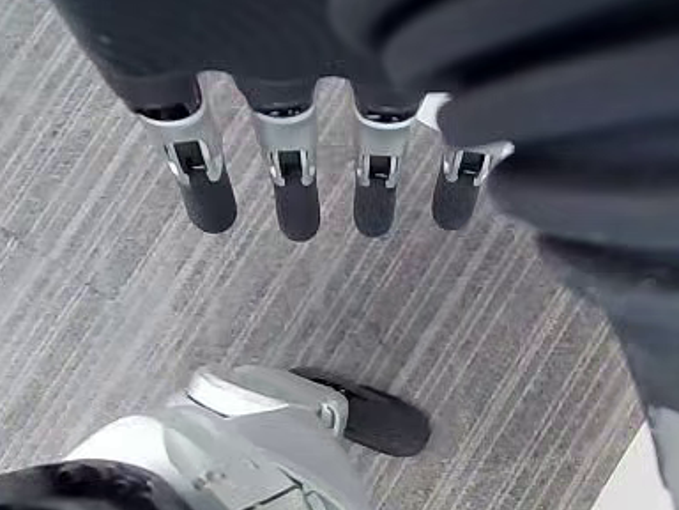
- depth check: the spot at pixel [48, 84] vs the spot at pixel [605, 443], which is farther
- The spot at pixel [48, 84].
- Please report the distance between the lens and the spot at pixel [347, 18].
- 68 mm.
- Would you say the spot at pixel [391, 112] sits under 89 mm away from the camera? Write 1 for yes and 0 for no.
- 0
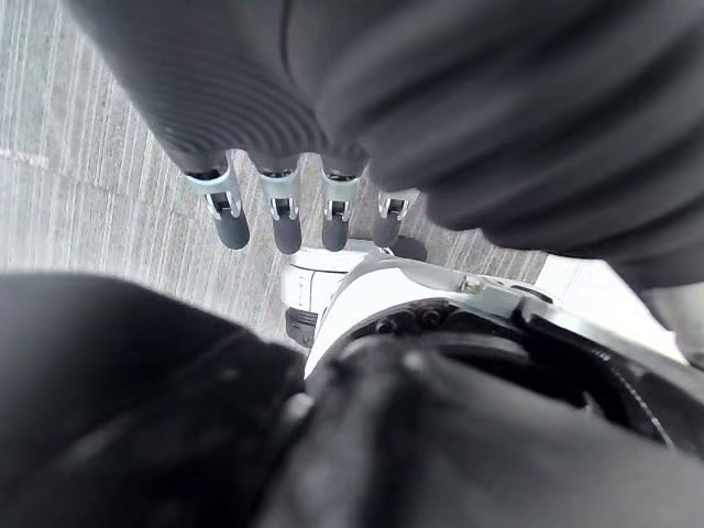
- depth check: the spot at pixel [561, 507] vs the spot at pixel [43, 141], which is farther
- The spot at pixel [43, 141].
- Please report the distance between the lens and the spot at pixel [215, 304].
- 578 mm.
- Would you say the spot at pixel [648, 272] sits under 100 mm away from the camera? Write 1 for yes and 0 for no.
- 1
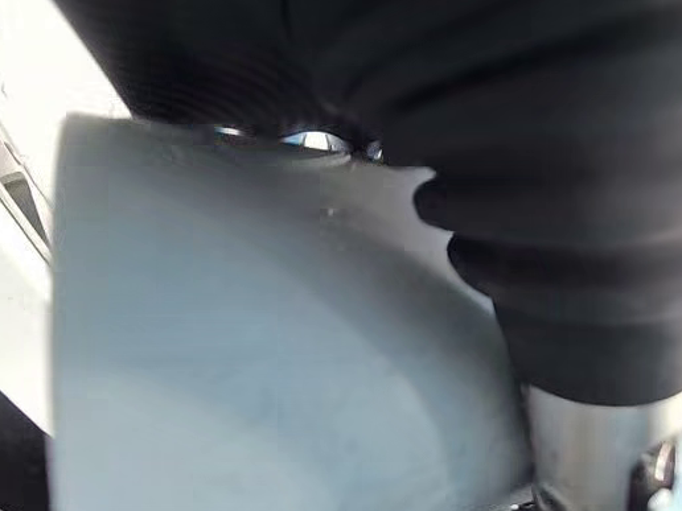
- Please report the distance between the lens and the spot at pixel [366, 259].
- 79 mm.
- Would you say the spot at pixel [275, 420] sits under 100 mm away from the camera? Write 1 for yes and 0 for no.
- 1
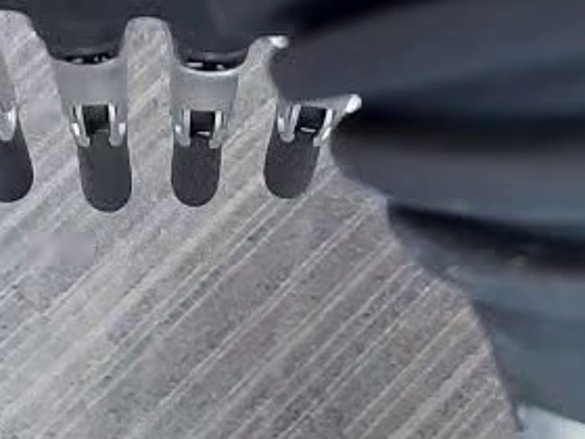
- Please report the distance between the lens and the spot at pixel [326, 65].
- 67 mm.
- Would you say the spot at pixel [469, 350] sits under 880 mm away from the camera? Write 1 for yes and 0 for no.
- 1
